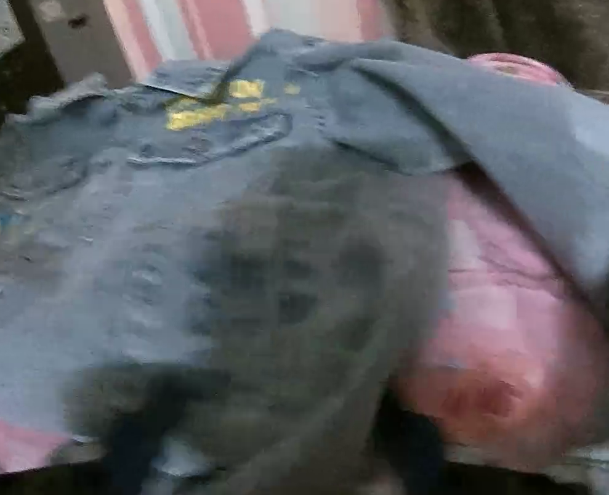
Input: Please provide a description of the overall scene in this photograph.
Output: A faded blue-grey garment with a collar and yellow lettering near a chest pocket lies spread out over a pink surface. A dark shadow falls across its middle, and dark gripper tips are visible at the lower edge. Pink and white stripes appear in the background, and the image is noticeably blurred.
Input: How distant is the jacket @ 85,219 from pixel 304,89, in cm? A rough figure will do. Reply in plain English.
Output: From pixel 304,89 to the jacket @ 85,219 it is 19 centimetres.
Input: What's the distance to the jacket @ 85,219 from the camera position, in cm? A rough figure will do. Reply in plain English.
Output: Measured from the camera, the jacket @ 85,219 is 24 centimetres away.
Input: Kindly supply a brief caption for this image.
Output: Robot gripper above a spread-out garment
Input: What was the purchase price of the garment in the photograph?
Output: The photograph does not reveal this.
